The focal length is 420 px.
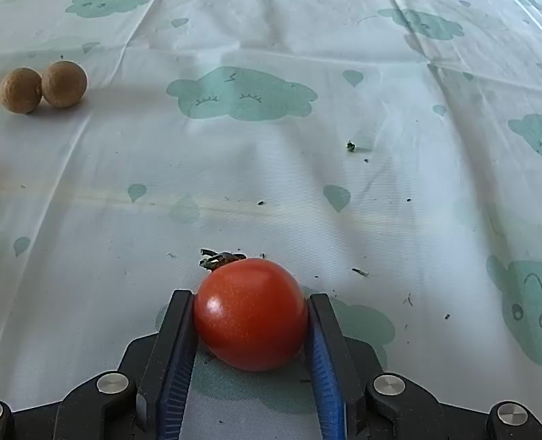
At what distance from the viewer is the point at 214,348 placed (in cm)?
10.5

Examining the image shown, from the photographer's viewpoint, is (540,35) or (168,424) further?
(540,35)

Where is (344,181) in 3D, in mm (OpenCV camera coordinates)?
(29, -15, 162)

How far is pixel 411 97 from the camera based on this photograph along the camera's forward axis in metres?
0.200

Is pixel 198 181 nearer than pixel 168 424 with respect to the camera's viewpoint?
No

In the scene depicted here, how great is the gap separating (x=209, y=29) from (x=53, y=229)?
154 millimetres

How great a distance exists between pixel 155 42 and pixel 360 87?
11.8 centimetres

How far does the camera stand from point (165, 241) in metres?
0.140

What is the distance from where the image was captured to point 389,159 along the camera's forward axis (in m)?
0.172

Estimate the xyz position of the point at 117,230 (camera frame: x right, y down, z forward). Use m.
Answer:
(-0.054, 0.004, 0.141)

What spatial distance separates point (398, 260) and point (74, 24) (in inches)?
9.48

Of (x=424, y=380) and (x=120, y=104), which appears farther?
(x=120, y=104)

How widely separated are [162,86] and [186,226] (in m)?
0.085

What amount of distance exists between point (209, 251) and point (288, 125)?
0.071m

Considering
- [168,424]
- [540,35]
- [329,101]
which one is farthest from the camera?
[540,35]

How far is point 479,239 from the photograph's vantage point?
148 millimetres

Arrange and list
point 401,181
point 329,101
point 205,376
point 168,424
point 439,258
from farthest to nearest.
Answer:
point 329,101, point 401,181, point 439,258, point 205,376, point 168,424

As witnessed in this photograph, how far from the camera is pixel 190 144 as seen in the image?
16.9cm

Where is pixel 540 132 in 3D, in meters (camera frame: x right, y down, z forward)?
(0.151, -0.046, 0.196)

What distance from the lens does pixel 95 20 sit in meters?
0.235

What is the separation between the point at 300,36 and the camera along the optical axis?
0.756ft

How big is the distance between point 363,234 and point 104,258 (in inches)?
3.56

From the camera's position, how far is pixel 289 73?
8.06 inches
